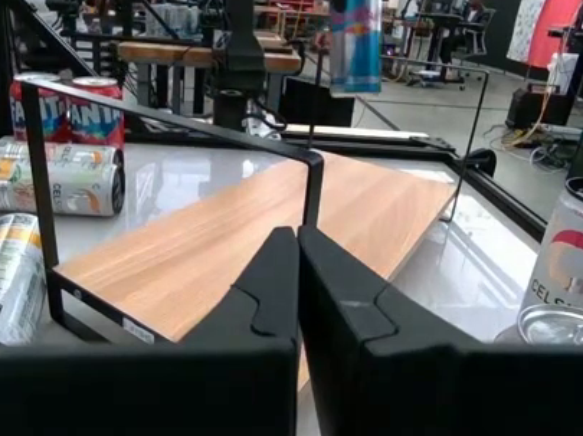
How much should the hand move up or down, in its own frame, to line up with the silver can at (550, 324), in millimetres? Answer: down 67
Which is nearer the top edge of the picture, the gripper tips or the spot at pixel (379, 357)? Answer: the gripper tips
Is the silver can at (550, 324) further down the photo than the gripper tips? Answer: yes
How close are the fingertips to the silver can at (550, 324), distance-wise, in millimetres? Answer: 145
